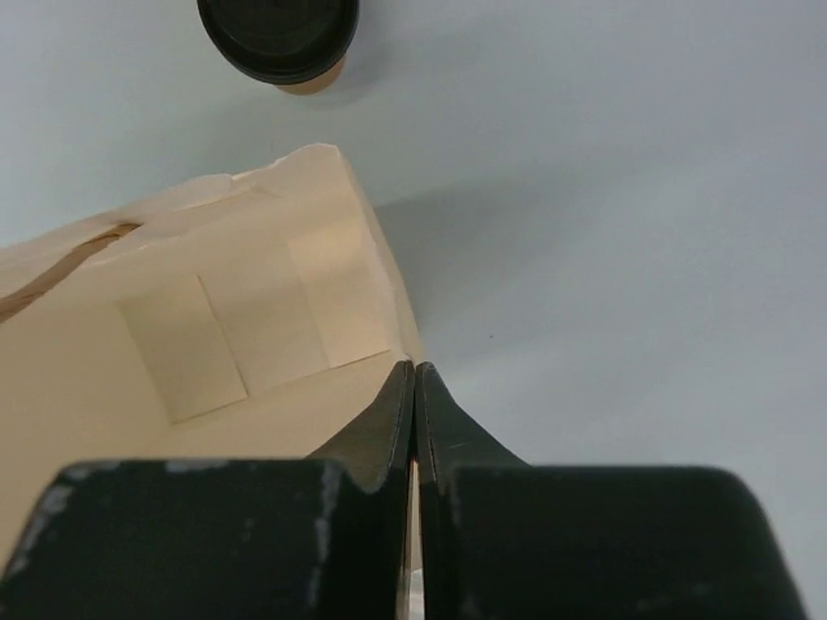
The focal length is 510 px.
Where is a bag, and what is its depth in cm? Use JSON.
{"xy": [225, 315], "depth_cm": 39.5}
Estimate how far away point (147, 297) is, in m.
0.387
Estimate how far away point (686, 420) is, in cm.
43.7
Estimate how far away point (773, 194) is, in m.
0.409
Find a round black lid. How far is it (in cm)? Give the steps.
Pixel: (279, 41)
Edge pixels: (213, 42), (349, 42)
Size in pixels = 349 - 213 = 136 px
True size ≈ 7.5 cm
Depth = focal length · true size / size in pixels = 510 · 7.5 / 136 = 28.1 cm
